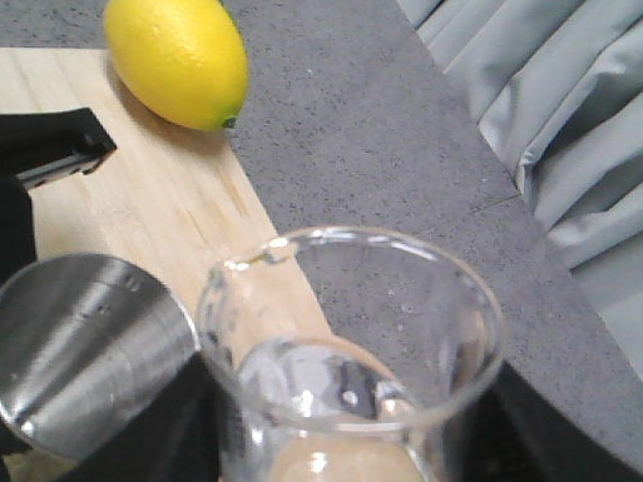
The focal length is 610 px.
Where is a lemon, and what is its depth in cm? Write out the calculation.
Position in the image: (176, 45)
Edges: (135, 96), (224, 8)
Size in the image = sqrt((224 - 135)^2 + (96 - 8)^2) = 125 px
True size: about 6.5 cm
Depth = focal length * true size / size in the image = 610 * 6.5 / 125 = 31.7 cm
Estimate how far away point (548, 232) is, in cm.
59.6
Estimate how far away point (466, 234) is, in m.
0.51
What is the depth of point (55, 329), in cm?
14.2
